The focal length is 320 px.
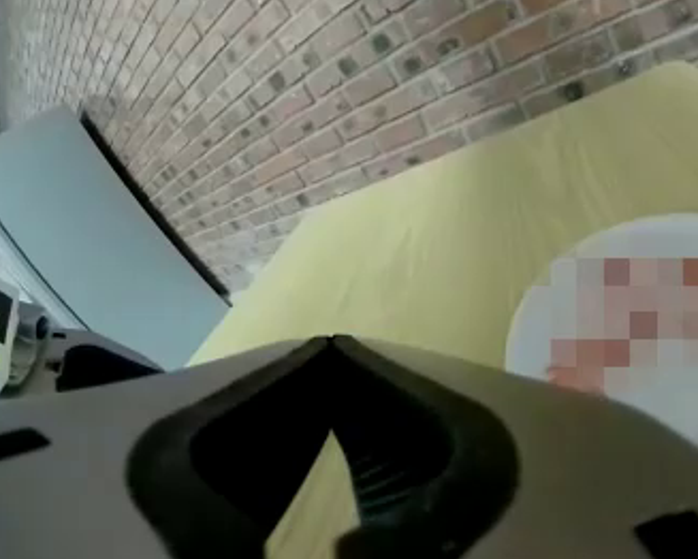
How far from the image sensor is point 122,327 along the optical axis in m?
1.129

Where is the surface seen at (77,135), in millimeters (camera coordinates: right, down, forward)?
(-1120, -511, 972)

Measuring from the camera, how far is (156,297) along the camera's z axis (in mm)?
1248

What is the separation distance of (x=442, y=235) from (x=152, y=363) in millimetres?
292

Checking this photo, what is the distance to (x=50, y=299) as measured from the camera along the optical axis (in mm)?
954

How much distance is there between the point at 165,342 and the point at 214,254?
42.3cm

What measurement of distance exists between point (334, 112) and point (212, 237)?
84.0 centimetres

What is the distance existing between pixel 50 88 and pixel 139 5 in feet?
3.370

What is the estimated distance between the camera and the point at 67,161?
3.110 ft

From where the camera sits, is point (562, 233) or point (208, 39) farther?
point (208, 39)

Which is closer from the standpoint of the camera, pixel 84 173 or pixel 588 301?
pixel 588 301

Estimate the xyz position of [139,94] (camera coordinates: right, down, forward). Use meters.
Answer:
(-0.699, -0.565, 0.811)

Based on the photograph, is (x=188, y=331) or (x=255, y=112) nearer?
(x=255, y=112)

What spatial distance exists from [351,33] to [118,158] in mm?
1233

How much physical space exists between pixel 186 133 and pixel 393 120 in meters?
0.674

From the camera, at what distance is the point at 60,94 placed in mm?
1012

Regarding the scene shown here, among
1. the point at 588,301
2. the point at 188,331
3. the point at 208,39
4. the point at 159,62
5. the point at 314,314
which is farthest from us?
the point at 188,331

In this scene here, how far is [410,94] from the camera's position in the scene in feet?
1.771

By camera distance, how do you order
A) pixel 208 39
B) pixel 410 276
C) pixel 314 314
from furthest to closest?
1. pixel 208 39
2. pixel 314 314
3. pixel 410 276

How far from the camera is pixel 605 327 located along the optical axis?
0.148 metres

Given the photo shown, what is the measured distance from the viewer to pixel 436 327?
0.757 feet

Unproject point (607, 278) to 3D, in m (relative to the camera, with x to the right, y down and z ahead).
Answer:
(0.144, 0.008, 0.160)

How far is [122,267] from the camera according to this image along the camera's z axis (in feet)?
3.741
